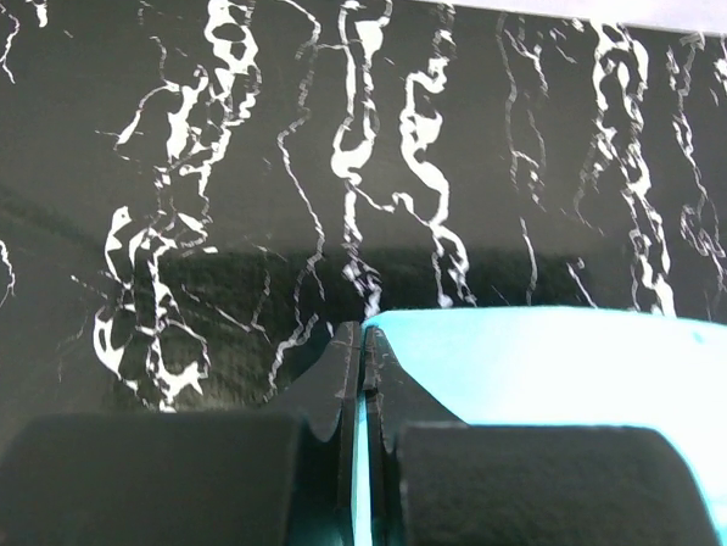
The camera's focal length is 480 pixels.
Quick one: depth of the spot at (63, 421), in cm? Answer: I'd estimate 3.4 cm.
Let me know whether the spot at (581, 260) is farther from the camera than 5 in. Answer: Yes
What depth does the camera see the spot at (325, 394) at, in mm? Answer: 91 mm.
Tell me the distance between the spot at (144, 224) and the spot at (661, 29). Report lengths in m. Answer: Straight line: 0.340 m.
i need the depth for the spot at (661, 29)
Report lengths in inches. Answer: Around 12.1 in.
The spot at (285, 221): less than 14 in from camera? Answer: Yes
